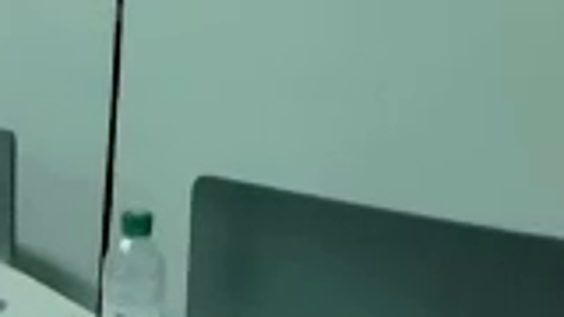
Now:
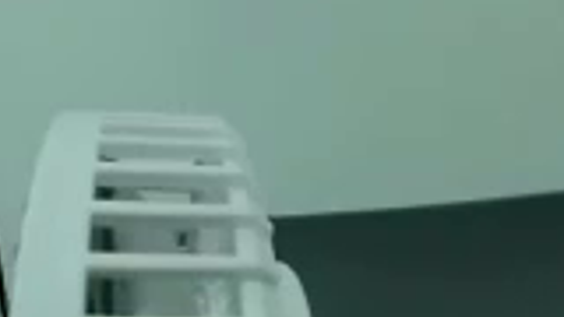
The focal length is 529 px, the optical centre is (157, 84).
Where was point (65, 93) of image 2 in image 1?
[205, 50]
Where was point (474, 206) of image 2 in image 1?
out of view
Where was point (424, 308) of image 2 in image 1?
out of view
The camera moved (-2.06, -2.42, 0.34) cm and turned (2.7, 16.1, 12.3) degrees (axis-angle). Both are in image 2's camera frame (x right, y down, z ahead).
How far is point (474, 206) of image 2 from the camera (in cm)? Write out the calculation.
Match in image 1: out of view, so can't triangulate
Depth ~ 39.1 cm
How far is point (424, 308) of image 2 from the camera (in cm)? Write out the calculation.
Match in image 1: out of view, so can't triangulate
Depth ~ 41.1 cm
